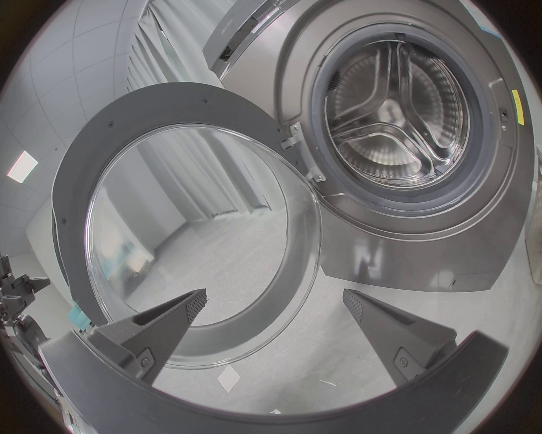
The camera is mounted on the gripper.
i need the depth for the point at column 329, row 340
(A) 34.4 centimeters
(B) 15.7 centimeters
(A)
Pick the farther one: the point at column 336, row 217 or the point at column 324, row 154.
(A) the point at column 324, row 154
(B) the point at column 336, row 217
(B)
I want to know how far the point at column 340, row 134 is from the camera.
(A) 45.4 centimeters
(B) 9.6 centimeters
(C) 4.4 centimeters
(D) 20.8 centimeters
(A)
